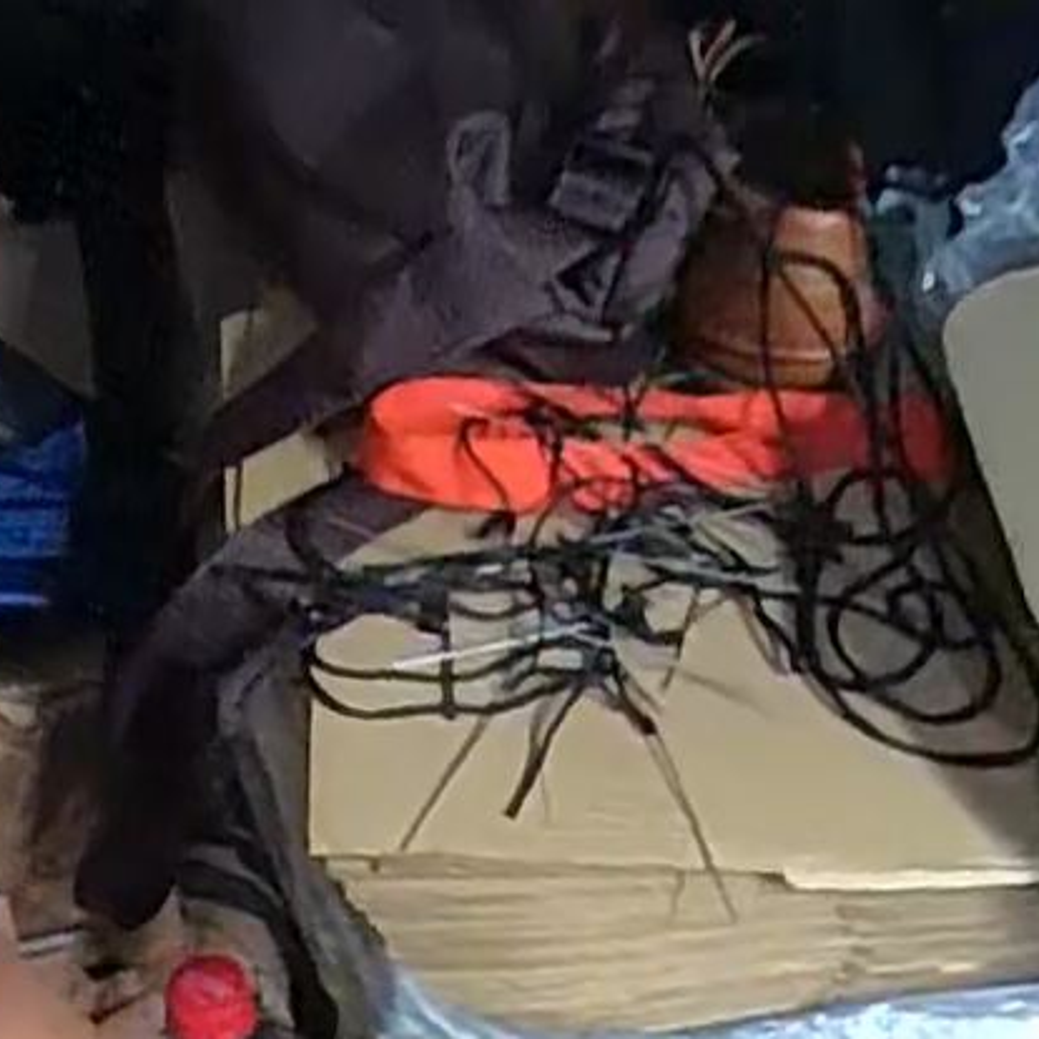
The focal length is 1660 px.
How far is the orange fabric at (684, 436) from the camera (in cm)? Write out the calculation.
Edges: (355, 444), (946, 444)
Actual span ≈ 18.4 cm
Apparent span = 946 − 355 = 591 px
Depth = focal length × actual span ÷ apparent span = 1660 × 18.4 ÷ 591 = 51.7 cm
